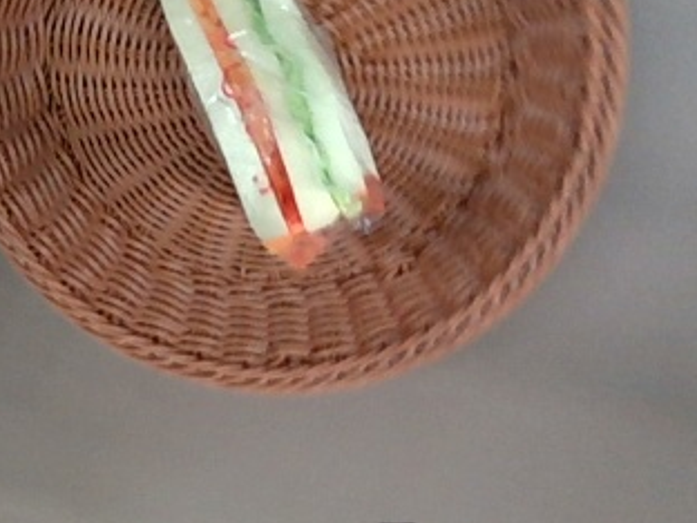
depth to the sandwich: 34 cm
